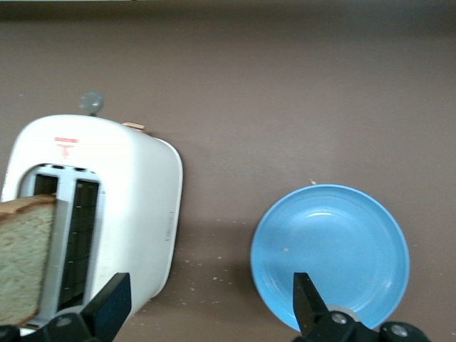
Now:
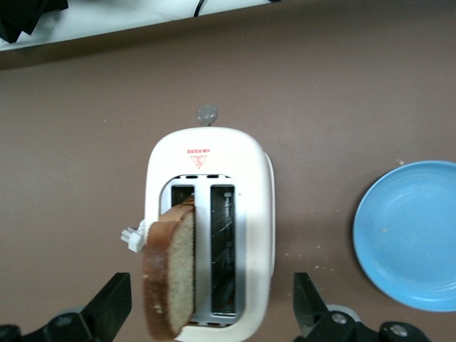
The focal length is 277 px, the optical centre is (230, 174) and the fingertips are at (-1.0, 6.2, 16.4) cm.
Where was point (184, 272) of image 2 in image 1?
[18, 269]
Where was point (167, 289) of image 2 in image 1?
out of view
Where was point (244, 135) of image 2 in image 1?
[124, 130]
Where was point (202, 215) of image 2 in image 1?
[63, 210]
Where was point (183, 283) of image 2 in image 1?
[14, 281]
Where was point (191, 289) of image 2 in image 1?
[34, 288]
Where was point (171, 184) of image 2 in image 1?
[35, 171]
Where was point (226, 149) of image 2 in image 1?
[95, 143]
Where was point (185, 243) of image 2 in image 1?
[26, 237]
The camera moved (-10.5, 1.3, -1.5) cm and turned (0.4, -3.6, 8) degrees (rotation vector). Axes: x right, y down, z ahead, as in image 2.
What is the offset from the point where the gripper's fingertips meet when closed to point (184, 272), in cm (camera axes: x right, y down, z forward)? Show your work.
Match in image 1: (18, 269)
Lens distortion: small
Corrected for the turn = (18, 269) rotated by (-0.4, 3.6, -8) degrees = (58, 293)
Parallax in x = 58 − 184 = -126 px
Pixels from centre = 58 − 230 = -172 px
Depth = (focal length × move right − pixels from centre × move ahead) / parallax = (277 × (-10.5) − (-172) × (-1.5)) / (-126) = (-2908.5 − 258) / (-126) = -3166.5 / (-126) = 25.1 cm
Right of the camera = (x − centre x) × depth / focal length = (184 − 230) × 25.1 / 277 = -4.2 cm
Down from the camera = (y − centre y) × depth / focal length = (272 − 174) × 25.1 / 277 = 8.9 cm
From the fingertips = (right, down, depth) − fingertips = (-4.2, 8.9, 25.1) − (-1.0, 6.2, 16.4) = (-3.2, 2.7, 8.7) cm
Between the fingers? no
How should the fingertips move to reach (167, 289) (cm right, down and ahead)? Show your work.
Match in image 1: out of view, so can't triangulate
Depth ≈ 20.4 cm
Right of the camera = (x − centre x) × depth / focal length = (167 − 230) × 20.4 / 277 = -4.6 cm
Down from the camera = (y − centre y) × depth / focal length = (289 − 174) × 20.4 / 277 = 8.5 cm
From the fingertips = (right, down, depth) − fingertips = (-4.6, 8.5, 20.4) − (-1.0, 6.2, 16.4) = (-3.6, 2.3, 4.0) cm
Between the fingers? no
